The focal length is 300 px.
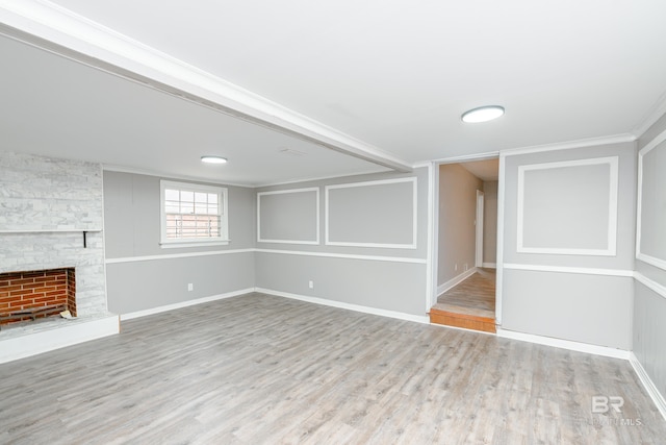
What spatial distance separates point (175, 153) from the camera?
11.8ft

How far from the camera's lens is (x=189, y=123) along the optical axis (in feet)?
8.31

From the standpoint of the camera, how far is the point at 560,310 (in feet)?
11.3

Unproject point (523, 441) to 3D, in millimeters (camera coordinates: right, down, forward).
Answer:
(1244, 1424, 1955)

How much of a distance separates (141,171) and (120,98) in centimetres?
307

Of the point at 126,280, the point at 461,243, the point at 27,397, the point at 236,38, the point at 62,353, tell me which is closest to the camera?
the point at 236,38

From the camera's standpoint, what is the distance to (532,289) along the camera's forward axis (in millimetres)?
3590

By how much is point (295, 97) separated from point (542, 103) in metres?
1.83

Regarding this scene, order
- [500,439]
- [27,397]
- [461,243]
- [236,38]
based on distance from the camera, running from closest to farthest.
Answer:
[236,38], [500,439], [27,397], [461,243]

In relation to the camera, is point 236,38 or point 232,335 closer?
point 236,38

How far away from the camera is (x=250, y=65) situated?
1703 millimetres

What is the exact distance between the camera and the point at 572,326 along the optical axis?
11.0ft

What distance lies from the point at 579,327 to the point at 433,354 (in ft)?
5.44

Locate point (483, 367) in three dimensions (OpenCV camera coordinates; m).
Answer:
(1.49, 1.43, 2.97)

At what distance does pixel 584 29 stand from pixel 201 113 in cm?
234

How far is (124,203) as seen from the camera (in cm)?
453

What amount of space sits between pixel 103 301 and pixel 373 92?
4.59 meters

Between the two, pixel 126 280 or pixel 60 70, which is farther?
pixel 126 280

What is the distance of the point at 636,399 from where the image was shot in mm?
2398

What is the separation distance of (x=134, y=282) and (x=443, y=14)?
5158mm

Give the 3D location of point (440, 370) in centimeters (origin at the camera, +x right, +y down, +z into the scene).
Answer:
(105, 144, 292)

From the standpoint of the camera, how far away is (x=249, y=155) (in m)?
3.71

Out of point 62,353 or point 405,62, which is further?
point 62,353
